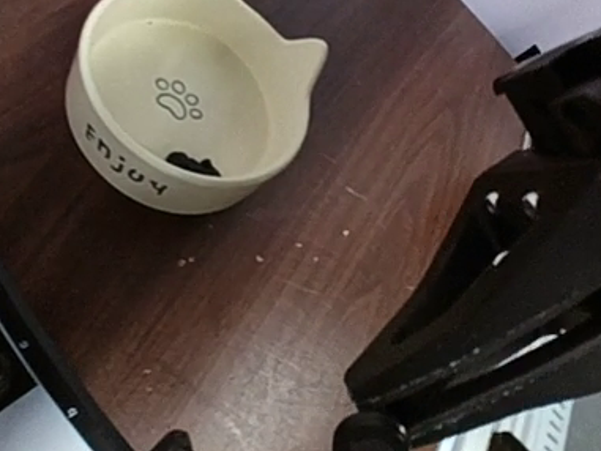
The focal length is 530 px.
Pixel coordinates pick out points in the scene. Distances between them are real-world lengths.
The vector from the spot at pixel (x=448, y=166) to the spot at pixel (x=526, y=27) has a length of 0.32 meters.
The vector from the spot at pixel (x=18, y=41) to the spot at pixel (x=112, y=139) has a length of 0.09 meters.
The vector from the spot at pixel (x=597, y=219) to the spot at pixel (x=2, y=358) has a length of 0.19 meters.
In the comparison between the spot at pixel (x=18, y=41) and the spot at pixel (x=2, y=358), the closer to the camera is the spot at pixel (x=2, y=358).
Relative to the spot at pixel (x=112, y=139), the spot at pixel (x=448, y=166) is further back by 0.19 meters.
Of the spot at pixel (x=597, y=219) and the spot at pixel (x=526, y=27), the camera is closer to the spot at pixel (x=597, y=219).
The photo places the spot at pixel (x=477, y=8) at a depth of 0.60 meters.
